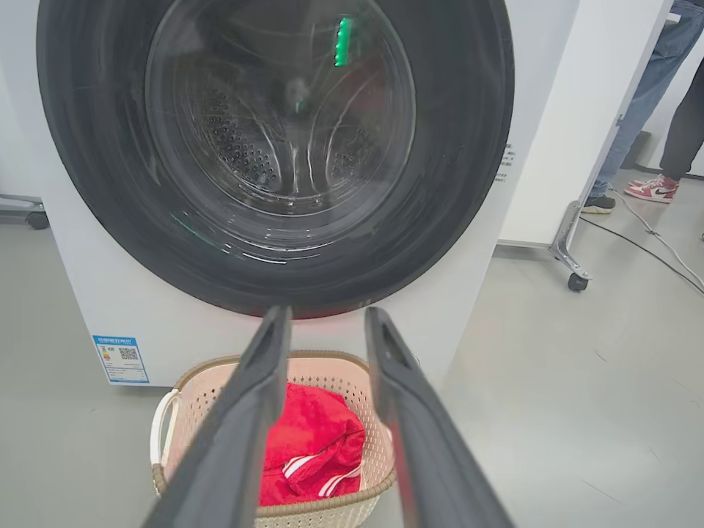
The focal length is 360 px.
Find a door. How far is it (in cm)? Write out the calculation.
Pixel: (450, 147)
Edges: (61, 159), (500, 159)
Span in the image = 500 - 61 = 439 px
Real span ~ 44.0 cm
Distance = focal length * real span / span in the image = 360 * 44.0 / 439 = 36.1 cm
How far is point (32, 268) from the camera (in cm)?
77.7
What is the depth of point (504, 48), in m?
0.316
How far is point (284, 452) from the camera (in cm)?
43.8
